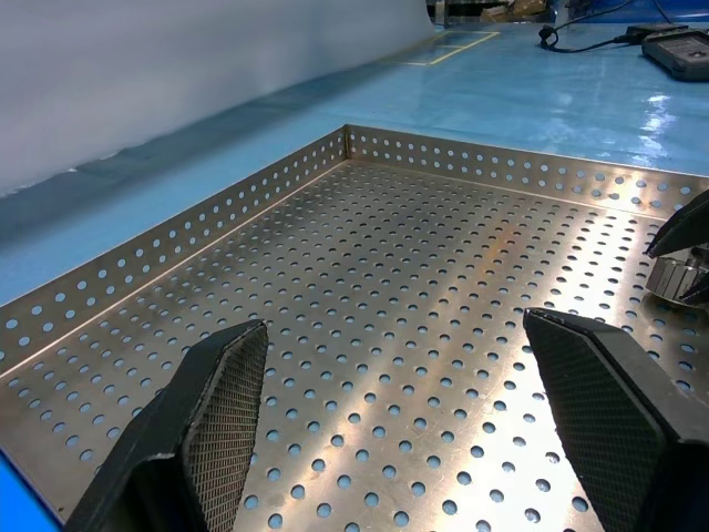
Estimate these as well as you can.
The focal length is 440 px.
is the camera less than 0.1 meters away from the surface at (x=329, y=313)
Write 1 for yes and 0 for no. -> 0
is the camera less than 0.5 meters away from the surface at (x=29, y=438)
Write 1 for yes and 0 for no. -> 1
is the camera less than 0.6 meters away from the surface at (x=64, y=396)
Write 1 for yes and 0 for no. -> 1
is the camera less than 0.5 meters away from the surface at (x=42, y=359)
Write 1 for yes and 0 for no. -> 1
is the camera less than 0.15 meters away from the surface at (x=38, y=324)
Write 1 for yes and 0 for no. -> 0
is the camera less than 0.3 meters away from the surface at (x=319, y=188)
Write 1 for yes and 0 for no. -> 0
